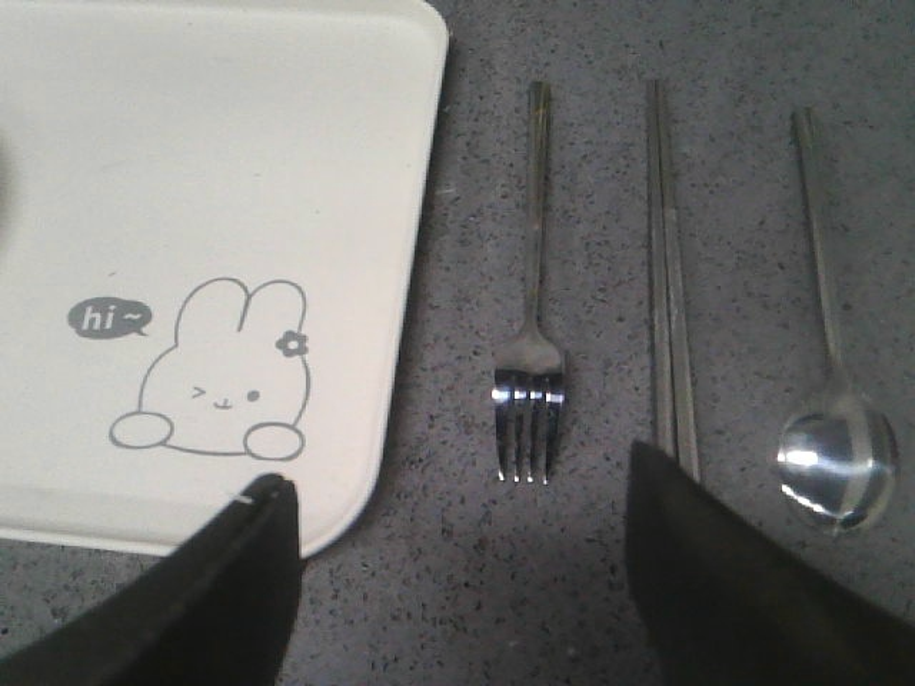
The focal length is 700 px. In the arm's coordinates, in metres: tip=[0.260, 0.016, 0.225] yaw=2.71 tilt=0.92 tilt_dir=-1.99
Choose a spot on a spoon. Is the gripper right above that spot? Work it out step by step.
Spoon: pixel (837, 463)
Where the gripper would land: (482, 631)
Gap right in the image ≈ 0.117 m
Gap up in the image ≈ 0.047 m
Image right, in the arm's axes = (cos(yaw), sin(yaw)) = (cos(2.71), sin(2.71)) = (-0.908, 0.418)
Image up, in the arm's axes = (-sin(yaw), cos(yaw)) = (-0.418, -0.908)
Move = gap right × image right + gap up × image up = 0.117 × (-0.908, 0.418) + 0.047 × (-0.418, -0.908) = (-0.126, 0.006) m
Goal = tip + move = (0.260, 0.016) + (-0.126, 0.006) = (0.134, 0.022) m
Length of the move = √((-0.126)² + 0.006²) = 0.126 m
Lined up (within 0.02 m)? 0.126 ≥ 0.02, so no
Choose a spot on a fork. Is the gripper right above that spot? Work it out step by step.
Fork: pixel (529, 393)
Where the gripper would land: (482, 631)
Gap right in the image ≈ 0.019 m
Gap up in the image ≈ 0.074 m
Image right, in the arm's axes = (cos(yaw), sin(yaw)) = (cos(2.71), sin(2.71)) = (-0.908, 0.418)
Image up, in the arm's axes = (-sin(yaw), cos(yaw)) = (-0.418, -0.908)
Move = gap right × image right + gap up × image up = 0.019 × (-0.908, 0.418) + 0.074 × (-0.418, -0.908) = (-0.048, -0.059) m
Goal = tip + move = (0.260, 0.016) + (-0.048, -0.059) = (0.212, -0.043) m
Length of the move = √((-0.048)² + (-0.059)²) = 0.076 m
Lined up (within 0.02 m)? 0.076 ≥ 0.02, so no
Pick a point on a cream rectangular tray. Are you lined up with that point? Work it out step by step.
Cream rectangular tray: pixel (215, 163)
Where the gripper would land: (482, 631)
Gap right in the image ≈ -0.108 m
Gap up in the image ≈ 0.186 m
Image right, in the arm's axes = (cos(yaw), sin(yaw)) = (cos(2.71), sin(2.71)) = (-0.908, 0.418)
Image up, in the arm's axes = (-sin(yaw), cos(yaw)) = (-0.418, -0.908)
Move = gap right × image right + gap up × image up = -0.108 × (-0.908, 0.418) + 0.186 × (-0.418, -0.908) = (0.020, -0.214) m
Goal = tip + move = (0.260, 0.016) + (0.020, -0.214) = (0.280, -0.198) m
Length of the move = √(0.020² + (-0.214)²) = 0.215 m
Lined up (within 0.02 m)? 0.215 ≥ 0.02, so no
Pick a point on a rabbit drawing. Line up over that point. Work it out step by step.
Rabbit drawing: pixel (226, 392)
Where the gripper would land: (482, 631)
Gap right in the image ≈ -0.088 m
Gap up in the image ≈ 0.078 m
Image right, in the arm's axes = (cos(yaw), sin(yaw)) = (cos(2.71), sin(2.71)) = (-0.908, 0.418)
Image up, in the arm's axes = (-sin(yaw), cos(yaw)) = (-0.418, -0.908)
Move = gap right × image right + gap up × image up = -0.088 × (-0.908, 0.418) + 0.078 × (-0.418, -0.908) = (0.047, -0.108) m
Goal = tip + move = (0.260, 0.016) + (0.047, -0.108) = (0.307, -0.092) m
Length of the move = √(0.047² + (-0.108)²) = 0.118 m
Lined up to begin with (within 0.02 m)? 0.118 ≥ 0.02, so no
